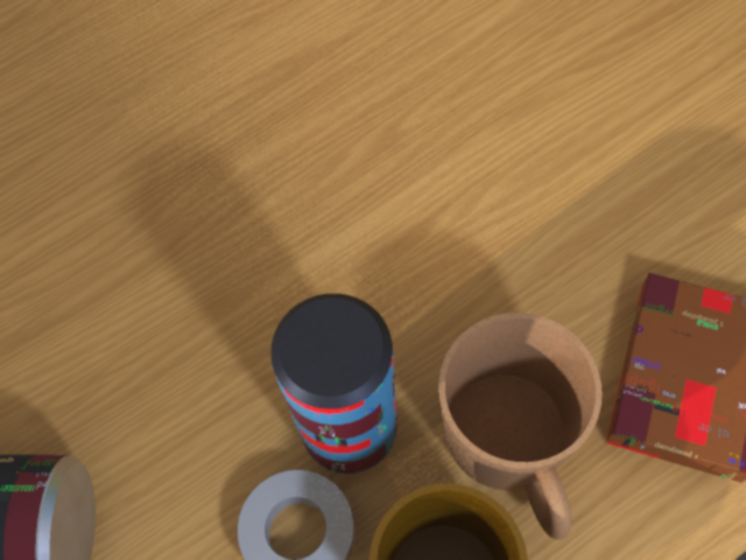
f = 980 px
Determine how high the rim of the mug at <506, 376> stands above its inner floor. Approx. 0.074 m.
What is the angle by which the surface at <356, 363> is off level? Approx. 0°.
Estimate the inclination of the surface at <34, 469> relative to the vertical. Approx. 49°.
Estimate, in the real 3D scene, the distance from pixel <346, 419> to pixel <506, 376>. Approx. 0.147 m.
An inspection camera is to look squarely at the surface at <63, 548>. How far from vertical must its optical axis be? Approx. 90°.
